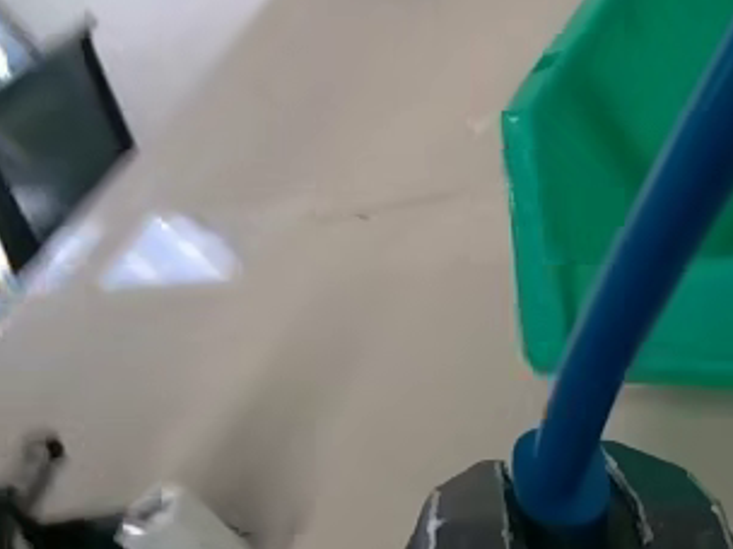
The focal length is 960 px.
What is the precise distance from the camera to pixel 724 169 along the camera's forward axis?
6.0 centimetres

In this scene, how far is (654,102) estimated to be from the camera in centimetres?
23.9

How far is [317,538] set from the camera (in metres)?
0.279

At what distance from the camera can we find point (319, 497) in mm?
292

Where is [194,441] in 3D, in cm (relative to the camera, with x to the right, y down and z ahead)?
(-6.4, 6.3, 36.1)

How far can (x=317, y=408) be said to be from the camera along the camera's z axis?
328 mm

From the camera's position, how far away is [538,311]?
227mm

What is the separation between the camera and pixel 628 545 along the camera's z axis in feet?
0.237

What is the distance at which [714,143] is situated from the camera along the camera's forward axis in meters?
0.060

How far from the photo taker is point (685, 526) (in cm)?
7.3

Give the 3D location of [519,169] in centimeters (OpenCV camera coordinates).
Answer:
(3.6, -2.4, 22.2)

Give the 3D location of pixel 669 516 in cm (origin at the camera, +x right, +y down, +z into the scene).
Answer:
(2.5, 2.0, 7.5)
